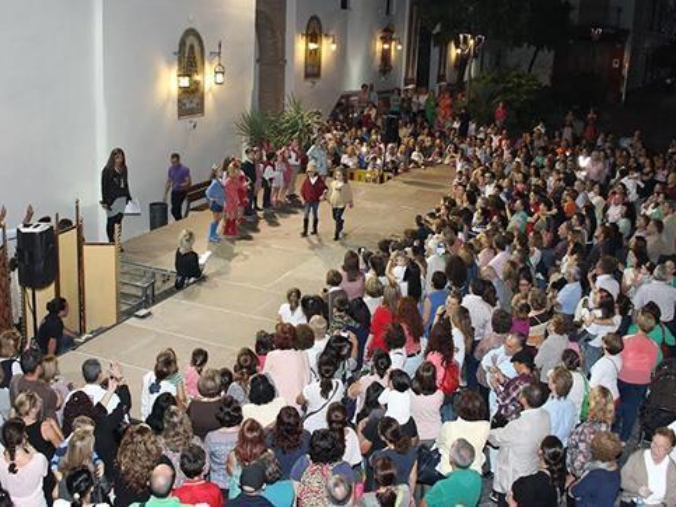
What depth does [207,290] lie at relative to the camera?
42.1ft

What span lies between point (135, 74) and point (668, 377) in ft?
35.9

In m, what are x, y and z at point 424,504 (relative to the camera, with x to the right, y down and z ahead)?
(0.57, 1.66, 5.86)

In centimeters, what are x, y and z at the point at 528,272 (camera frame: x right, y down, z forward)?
(206, 20, 959)

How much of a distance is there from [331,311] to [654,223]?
4812 mm

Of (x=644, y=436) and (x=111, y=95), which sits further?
(x=111, y=95)

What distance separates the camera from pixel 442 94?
28196mm

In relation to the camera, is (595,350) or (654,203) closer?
(595,350)

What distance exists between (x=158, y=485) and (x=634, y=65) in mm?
45902

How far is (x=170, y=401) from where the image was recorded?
627 centimetres

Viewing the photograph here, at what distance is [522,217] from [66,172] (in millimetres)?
7248

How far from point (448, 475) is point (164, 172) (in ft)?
39.4

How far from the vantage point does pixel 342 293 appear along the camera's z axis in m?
9.58

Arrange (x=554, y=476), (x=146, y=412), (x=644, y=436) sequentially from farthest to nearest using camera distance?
1. (x=644, y=436)
2. (x=146, y=412)
3. (x=554, y=476)

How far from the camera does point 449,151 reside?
23273mm

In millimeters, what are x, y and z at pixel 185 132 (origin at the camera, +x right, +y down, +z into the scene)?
(-2988, -2371, 17368)

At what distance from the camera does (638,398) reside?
26.6 feet

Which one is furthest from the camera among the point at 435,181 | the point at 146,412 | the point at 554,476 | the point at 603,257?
the point at 435,181

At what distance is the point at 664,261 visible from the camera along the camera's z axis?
10181 mm

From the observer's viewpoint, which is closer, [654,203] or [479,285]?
[479,285]

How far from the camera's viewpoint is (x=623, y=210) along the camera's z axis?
13.2 meters

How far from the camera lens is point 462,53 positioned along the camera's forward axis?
30.9m

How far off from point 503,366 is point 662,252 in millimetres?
5399
